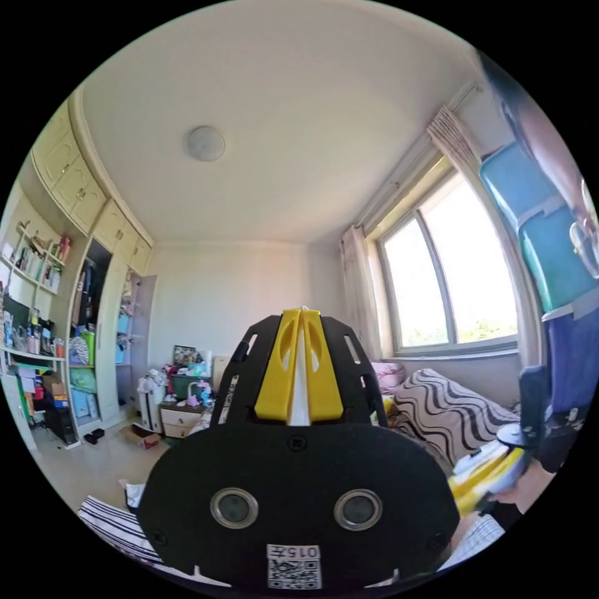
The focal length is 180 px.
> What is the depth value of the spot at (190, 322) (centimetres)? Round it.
316 centimeters
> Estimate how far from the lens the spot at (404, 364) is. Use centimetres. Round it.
220 centimeters
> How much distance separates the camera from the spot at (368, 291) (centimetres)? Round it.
291 centimeters
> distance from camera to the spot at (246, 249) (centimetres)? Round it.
379 centimeters
